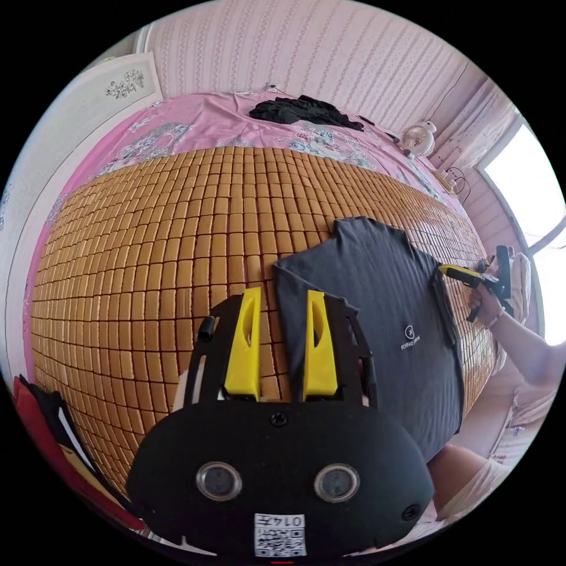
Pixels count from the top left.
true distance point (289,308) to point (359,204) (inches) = 14
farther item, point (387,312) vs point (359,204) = point (359,204)
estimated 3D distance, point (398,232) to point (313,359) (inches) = 18
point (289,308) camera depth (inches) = 10
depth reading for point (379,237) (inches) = 14
